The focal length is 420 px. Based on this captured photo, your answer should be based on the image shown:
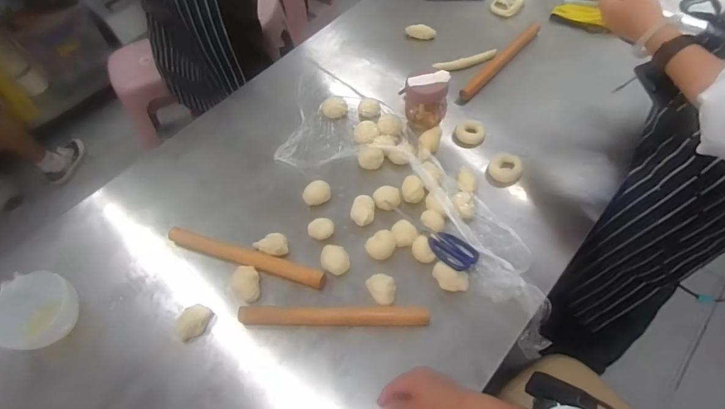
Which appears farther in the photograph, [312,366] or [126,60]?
[126,60]

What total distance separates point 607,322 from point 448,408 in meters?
0.616

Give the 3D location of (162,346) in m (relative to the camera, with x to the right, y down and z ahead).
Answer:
(-0.315, 0.223, 0.660)

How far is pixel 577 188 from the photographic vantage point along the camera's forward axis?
2.519ft

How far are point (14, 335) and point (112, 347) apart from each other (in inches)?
5.84

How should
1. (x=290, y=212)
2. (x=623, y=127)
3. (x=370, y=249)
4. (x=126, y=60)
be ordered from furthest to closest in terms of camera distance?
(x=126, y=60)
(x=623, y=127)
(x=290, y=212)
(x=370, y=249)

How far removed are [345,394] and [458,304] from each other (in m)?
0.220

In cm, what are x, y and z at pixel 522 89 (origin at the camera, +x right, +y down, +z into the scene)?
(36.4, -26.1, 95.2)

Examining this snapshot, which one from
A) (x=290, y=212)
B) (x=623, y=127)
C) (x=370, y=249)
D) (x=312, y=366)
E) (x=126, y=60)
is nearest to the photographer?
(x=312, y=366)

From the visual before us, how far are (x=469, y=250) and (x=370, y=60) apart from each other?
54.6 centimetres

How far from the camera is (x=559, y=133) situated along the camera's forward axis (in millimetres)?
928

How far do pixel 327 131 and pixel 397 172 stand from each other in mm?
169

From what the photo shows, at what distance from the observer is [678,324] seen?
4.073 feet

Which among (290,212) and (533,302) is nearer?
(533,302)

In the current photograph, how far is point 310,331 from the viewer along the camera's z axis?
658 millimetres

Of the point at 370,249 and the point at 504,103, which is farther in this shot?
the point at 504,103

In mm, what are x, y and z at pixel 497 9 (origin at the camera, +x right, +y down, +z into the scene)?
(346, -498, 1074)

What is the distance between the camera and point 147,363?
2.130 ft

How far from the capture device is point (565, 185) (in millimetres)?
783

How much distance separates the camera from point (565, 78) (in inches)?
37.31

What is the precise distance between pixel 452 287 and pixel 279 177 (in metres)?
0.398

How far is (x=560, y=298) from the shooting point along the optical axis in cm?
94.6

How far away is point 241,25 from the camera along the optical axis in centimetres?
114.7
